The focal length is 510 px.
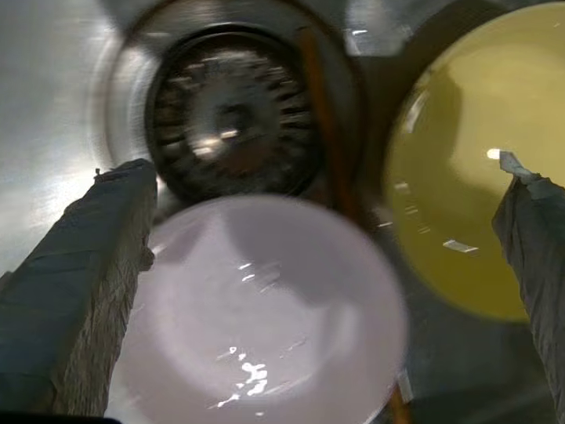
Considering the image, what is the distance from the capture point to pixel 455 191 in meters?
0.229

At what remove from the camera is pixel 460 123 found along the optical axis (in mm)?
221

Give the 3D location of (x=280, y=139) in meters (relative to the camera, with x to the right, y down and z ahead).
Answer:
(-0.001, -0.032, 0.222)

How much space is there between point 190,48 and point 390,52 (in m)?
0.085

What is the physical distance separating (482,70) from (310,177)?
0.086 m

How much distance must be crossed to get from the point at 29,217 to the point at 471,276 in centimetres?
20.0

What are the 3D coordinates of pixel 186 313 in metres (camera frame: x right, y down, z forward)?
(-0.039, 0.041, 0.201)

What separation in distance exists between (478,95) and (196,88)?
122 mm

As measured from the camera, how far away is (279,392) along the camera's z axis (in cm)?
22.3

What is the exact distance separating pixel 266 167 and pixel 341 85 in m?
0.048

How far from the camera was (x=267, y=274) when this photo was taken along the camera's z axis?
0.201 m

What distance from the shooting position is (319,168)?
22.6cm

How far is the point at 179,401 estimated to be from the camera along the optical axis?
212 millimetres

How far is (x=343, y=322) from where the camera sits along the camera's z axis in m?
0.213

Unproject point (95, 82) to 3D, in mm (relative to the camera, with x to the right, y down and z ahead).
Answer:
(-79, -55, 213)

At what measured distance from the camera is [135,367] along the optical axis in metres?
0.205

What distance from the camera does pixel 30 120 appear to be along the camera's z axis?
0.710ft

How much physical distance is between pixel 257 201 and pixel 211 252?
0.028 m
